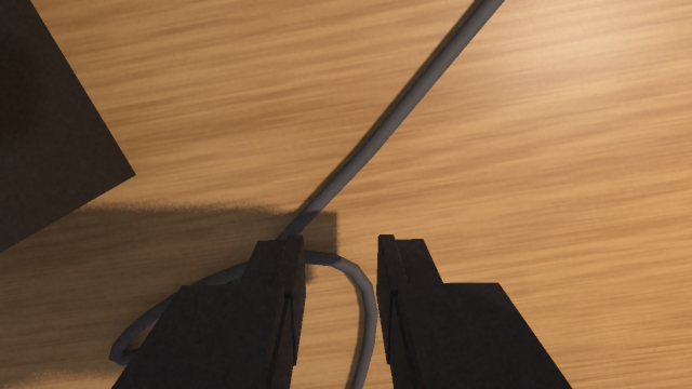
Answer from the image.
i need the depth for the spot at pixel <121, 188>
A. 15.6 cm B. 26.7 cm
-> A
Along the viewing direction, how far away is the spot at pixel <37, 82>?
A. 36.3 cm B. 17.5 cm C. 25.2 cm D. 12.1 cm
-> D
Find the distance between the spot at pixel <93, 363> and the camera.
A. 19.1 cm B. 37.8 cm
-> A
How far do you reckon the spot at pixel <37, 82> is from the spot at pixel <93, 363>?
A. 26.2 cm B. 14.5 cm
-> B
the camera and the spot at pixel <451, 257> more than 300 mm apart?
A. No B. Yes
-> A
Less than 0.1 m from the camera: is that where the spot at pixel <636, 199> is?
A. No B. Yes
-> A
